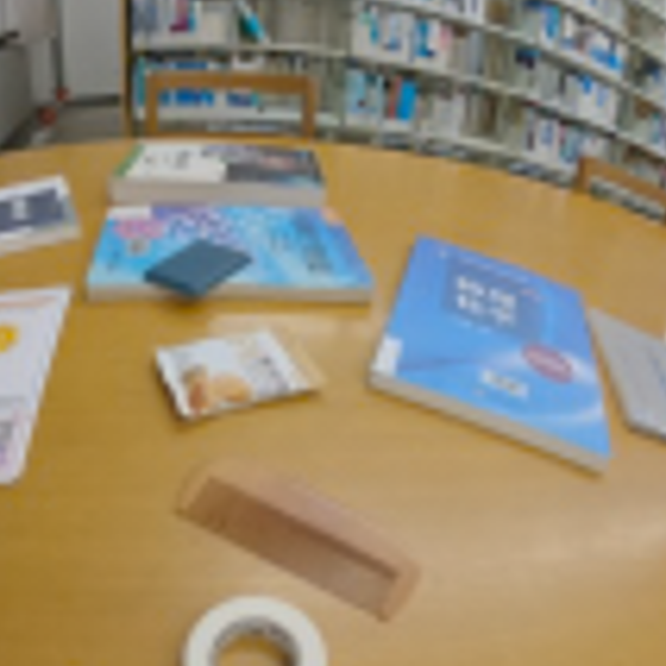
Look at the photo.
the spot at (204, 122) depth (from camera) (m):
2.242
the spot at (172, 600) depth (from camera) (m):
0.240
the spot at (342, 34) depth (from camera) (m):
2.196
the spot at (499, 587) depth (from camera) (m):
0.284
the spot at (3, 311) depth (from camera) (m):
0.417
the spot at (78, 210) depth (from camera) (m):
0.598
